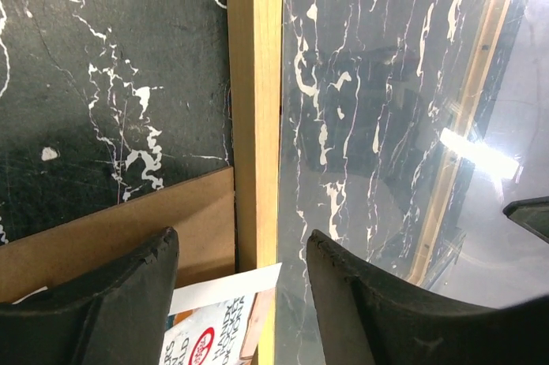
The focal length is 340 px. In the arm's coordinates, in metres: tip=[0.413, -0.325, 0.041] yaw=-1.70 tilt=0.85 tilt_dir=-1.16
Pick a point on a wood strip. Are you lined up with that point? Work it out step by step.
Wood strip: pixel (253, 15)
Spot straight below the gripper: (210, 214)
Gap right in the image ≈ 0.014 m
Gap up in the image ≈ 0.085 m
Image right, in the arm's axes = (cos(yaw), sin(yaw)) = (cos(-1.70), sin(-1.70)) = (-0.129, -0.992)
Image up, in the arm's axes = (-sin(yaw), cos(yaw)) = (0.992, -0.129)
Move = gap right × image right + gap up × image up = 0.014 × (-0.129, -0.992) + 0.085 × (0.992, -0.129) = (0.083, -0.025) m
Target = tip + move = (0.413, -0.325) + (0.083, -0.025) = (0.496, -0.350) m
Length of the move = √(0.083² + (-0.025)²) = 0.087 m
Lined up (within 0.02 m)? 0.087 ≥ 0.02, so no
